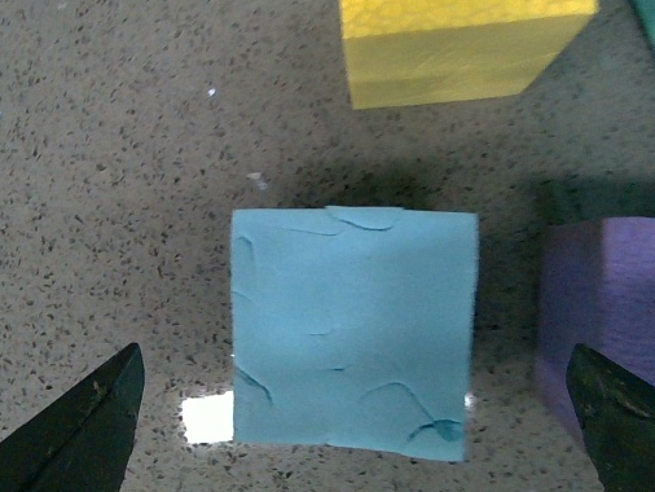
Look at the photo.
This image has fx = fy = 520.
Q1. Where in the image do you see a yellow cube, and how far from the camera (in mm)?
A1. (465, 11), 117 mm

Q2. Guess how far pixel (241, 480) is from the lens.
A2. roughly 184 mm

